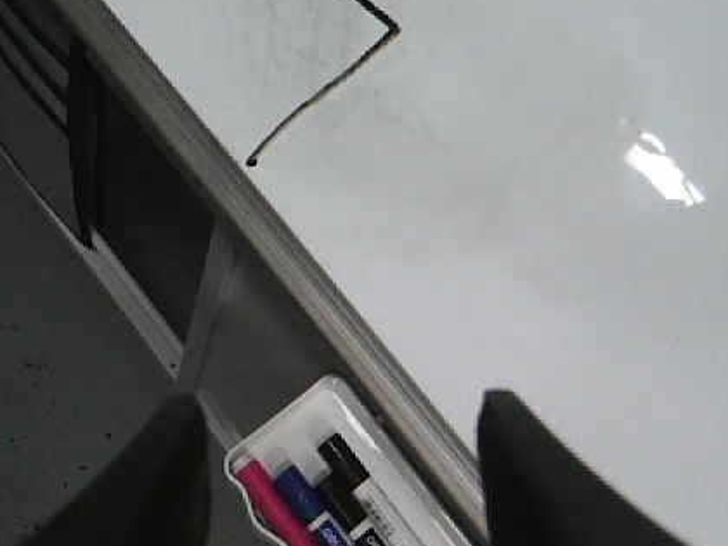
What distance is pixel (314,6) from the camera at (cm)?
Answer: 34.3 centimeters
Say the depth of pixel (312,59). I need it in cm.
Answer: 34.6 centimeters
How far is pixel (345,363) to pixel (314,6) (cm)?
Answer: 14.8 centimeters
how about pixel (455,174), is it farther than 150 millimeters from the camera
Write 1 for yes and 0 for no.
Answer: 1
